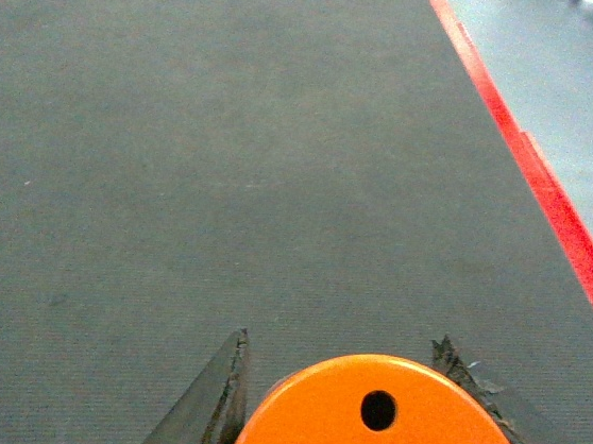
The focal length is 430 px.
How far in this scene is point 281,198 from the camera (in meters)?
0.35

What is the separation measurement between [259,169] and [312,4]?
378mm

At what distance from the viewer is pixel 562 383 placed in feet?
0.91

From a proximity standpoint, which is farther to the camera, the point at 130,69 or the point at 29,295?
the point at 130,69

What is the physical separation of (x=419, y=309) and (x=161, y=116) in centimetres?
29.1

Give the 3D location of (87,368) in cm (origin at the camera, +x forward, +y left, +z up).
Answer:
(24.6, 12.2, -8.6)

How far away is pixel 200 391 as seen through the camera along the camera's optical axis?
7.8cm

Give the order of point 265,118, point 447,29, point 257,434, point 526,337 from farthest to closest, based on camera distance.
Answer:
point 447,29
point 265,118
point 526,337
point 257,434

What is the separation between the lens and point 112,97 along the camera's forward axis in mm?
417

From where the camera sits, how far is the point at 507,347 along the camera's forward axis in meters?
0.29

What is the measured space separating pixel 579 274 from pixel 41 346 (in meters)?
0.40

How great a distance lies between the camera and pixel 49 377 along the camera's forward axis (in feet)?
0.79

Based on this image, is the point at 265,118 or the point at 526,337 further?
the point at 265,118

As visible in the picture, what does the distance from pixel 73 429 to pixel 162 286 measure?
0.314 feet

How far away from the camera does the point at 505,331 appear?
29.8 cm

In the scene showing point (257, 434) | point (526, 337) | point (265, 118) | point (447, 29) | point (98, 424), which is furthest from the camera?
point (447, 29)

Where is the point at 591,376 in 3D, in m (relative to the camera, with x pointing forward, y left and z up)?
(0.283, -0.200, -0.105)

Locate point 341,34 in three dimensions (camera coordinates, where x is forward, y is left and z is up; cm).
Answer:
(57.5, -6.0, 25.3)

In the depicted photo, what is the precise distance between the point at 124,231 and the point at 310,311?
0.485ft

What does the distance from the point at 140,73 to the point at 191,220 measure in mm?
216

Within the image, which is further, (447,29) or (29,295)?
(447,29)

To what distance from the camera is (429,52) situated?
57.6cm

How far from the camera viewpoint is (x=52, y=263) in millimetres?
287
